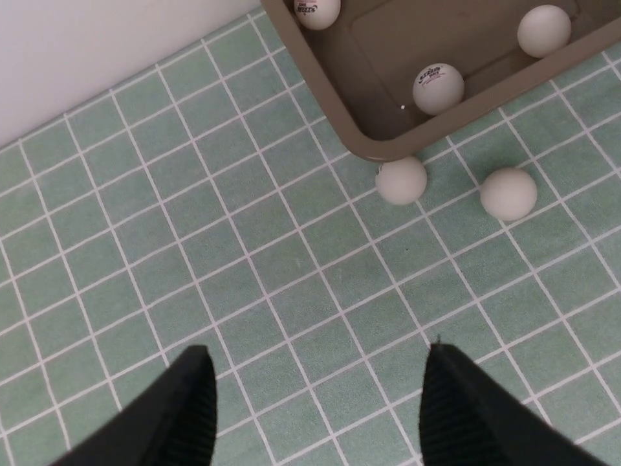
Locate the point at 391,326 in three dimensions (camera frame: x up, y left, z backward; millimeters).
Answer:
(-72, -62, -451)

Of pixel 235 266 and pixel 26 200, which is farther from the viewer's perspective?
pixel 26 200

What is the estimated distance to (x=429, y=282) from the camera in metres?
0.456

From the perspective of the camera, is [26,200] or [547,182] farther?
[26,200]

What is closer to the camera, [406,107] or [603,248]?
[603,248]

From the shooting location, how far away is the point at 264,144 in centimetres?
50.7

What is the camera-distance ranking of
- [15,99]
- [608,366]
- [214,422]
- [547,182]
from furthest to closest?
[15,99] > [547,182] > [608,366] > [214,422]

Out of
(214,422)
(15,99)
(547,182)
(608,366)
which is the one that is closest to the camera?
(214,422)

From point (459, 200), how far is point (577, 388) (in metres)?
0.163

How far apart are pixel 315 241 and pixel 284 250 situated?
0.027 meters

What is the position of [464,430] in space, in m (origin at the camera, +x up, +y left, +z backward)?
(-0.031, -0.024, -0.090)

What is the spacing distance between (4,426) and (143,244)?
0.598 feet

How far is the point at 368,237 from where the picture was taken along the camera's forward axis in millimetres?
472

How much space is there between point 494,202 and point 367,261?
107 mm

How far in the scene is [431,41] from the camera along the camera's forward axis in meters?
0.508

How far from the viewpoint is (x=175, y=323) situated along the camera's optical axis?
1.558 feet

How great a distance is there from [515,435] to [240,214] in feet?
1.388

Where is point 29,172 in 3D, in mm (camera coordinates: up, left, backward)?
(55, 255, -531)

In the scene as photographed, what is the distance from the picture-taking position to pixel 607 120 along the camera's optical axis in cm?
47.1

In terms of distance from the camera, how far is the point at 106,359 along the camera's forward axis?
475 mm

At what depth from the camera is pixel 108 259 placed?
1.634 feet

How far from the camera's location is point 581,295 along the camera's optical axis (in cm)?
43.8

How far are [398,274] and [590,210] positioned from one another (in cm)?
15.4
